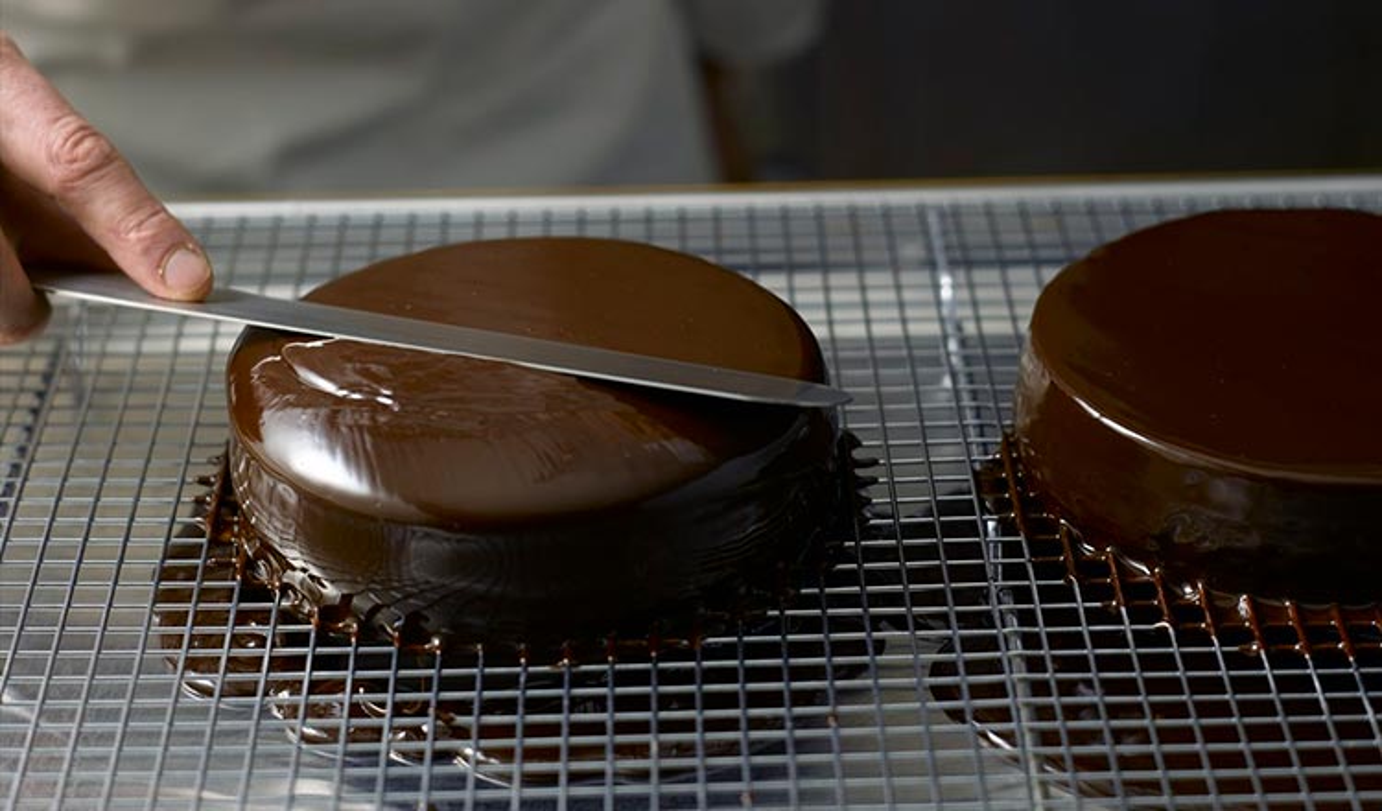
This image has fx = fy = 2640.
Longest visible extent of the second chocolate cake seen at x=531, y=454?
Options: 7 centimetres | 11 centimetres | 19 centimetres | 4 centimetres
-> 19 centimetres
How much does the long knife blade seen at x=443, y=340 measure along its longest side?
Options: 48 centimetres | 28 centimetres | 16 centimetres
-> 28 centimetres
